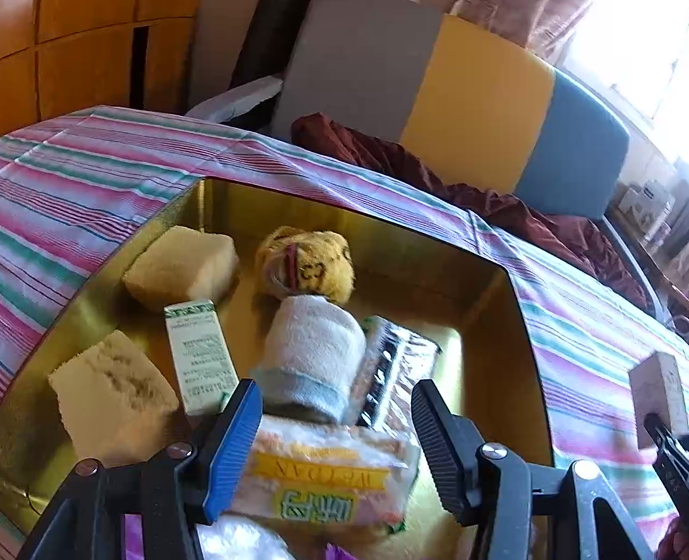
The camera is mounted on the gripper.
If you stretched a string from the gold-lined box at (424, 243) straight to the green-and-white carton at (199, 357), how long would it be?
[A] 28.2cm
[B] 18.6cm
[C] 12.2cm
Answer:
[B]
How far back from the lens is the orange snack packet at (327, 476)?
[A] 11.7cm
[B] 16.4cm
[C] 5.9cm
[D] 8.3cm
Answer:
[A]
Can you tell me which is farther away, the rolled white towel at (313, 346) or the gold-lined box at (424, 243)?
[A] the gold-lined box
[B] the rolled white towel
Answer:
[A]
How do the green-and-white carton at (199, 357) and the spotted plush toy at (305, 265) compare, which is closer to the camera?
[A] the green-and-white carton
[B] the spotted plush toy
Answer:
[A]
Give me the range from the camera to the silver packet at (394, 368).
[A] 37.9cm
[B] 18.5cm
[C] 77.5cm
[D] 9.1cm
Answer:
[B]
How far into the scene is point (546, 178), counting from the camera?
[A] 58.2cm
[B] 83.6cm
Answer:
[B]
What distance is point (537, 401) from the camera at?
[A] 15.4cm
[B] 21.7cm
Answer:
[A]
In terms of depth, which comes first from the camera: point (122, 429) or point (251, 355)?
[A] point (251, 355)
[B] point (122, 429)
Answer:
[B]
